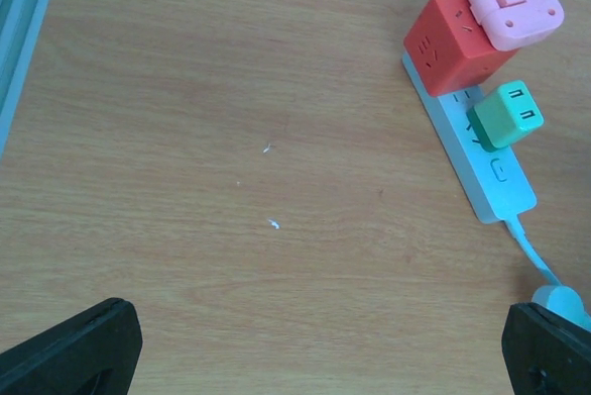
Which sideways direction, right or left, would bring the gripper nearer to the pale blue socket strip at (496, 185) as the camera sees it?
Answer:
right
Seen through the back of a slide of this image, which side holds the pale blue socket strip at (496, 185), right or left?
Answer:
left
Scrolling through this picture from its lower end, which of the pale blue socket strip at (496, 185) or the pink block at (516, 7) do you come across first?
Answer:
the pale blue socket strip
